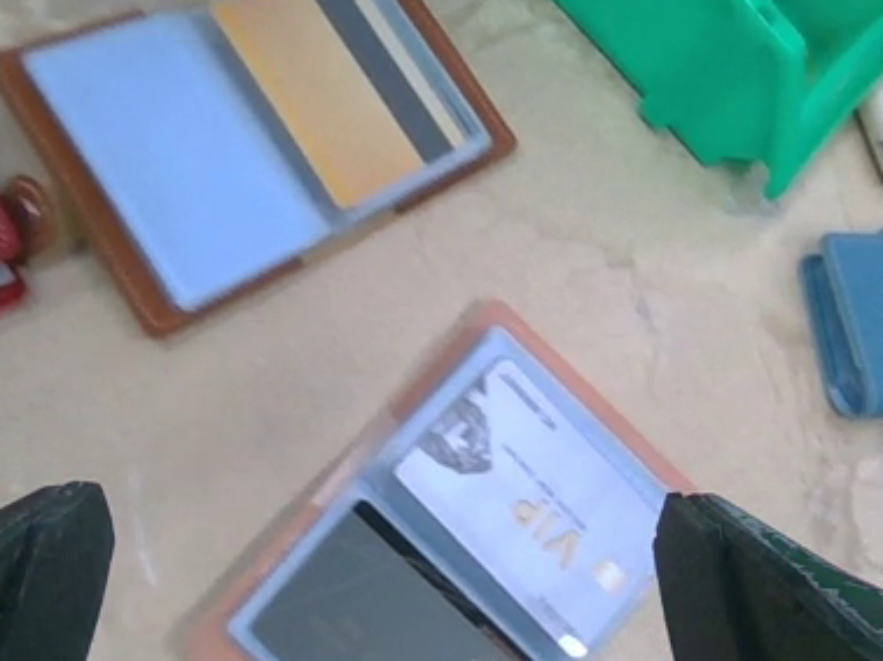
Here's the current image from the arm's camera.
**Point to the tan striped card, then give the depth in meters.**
<339, 68>, 0.349 meters

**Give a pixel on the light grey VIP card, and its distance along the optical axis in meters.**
<526, 491>, 0.326 meters

